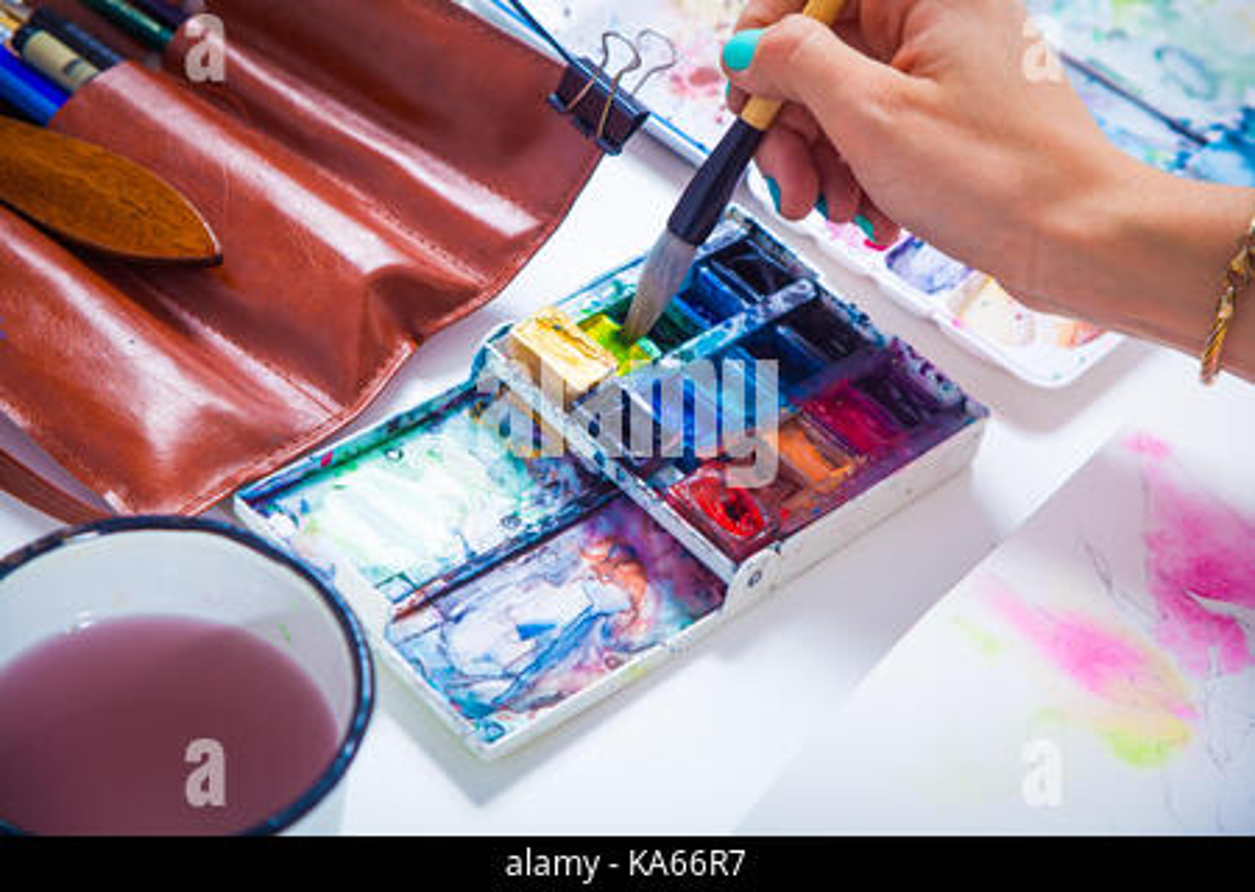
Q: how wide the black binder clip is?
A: 0.027 m
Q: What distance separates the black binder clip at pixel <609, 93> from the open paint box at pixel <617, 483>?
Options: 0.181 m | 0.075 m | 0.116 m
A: 0.116 m
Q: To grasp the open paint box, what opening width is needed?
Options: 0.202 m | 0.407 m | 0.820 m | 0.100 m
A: 0.100 m
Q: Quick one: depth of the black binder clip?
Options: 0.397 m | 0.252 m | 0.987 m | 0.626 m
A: 0.626 m
